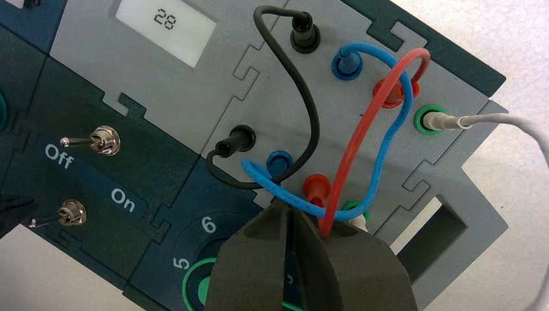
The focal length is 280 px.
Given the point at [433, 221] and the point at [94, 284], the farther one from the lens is the point at [94, 284].
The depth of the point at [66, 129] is 0.161 m.
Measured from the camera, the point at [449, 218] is 0.148 m away.
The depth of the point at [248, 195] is 0.154 m.
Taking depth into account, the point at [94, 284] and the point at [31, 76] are 0.234 m apart.
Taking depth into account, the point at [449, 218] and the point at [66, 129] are 0.219 m apart.
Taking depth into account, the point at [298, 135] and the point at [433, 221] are 0.090 m apart.
